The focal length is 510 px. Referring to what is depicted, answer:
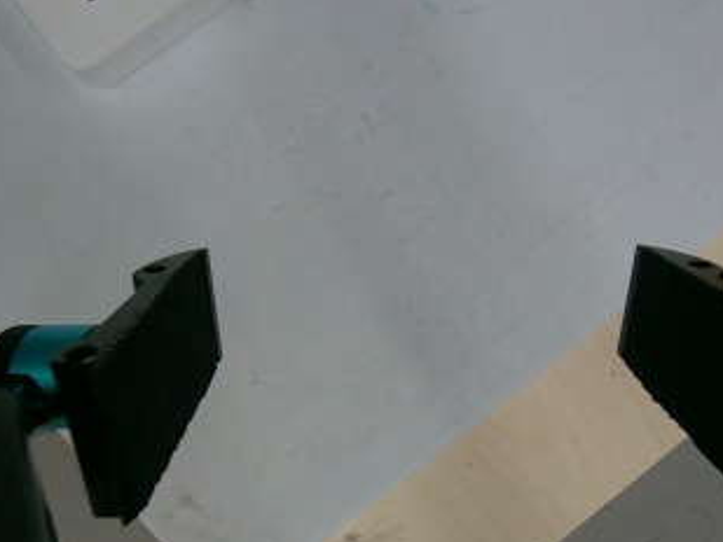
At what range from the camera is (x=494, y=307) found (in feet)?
0.98

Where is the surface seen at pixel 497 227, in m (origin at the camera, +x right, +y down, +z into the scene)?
(0.079, -0.025, 0.295)

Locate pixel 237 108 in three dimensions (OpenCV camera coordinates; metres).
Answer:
(-0.066, -0.087, 0.273)

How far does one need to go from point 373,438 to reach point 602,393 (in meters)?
0.15

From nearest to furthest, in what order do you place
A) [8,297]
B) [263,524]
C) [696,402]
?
1. [696,402]
2. [8,297]
3. [263,524]

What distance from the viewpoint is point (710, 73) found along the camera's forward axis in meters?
0.30

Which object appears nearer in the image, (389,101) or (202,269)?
(202,269)

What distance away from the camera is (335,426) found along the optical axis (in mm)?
293

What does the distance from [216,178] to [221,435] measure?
0.14m

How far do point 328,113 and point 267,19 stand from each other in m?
0.06

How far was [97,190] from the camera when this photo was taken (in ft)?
0.88

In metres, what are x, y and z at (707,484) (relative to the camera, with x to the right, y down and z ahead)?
(0.706, 0.436, 1.014)

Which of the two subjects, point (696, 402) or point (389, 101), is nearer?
point (696, 402)

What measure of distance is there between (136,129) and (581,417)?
1.015 feet

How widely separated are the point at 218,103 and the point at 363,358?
0.16 metres

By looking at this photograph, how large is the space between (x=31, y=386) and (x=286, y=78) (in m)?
0.24

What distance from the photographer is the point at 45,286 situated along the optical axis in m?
0.27

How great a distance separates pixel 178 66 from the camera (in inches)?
10.51

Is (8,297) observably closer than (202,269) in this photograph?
No

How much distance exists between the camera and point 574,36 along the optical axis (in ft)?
0.95

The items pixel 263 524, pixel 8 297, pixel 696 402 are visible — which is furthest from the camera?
pixel 263 524

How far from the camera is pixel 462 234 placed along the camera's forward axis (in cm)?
29.2

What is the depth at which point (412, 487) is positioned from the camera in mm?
308
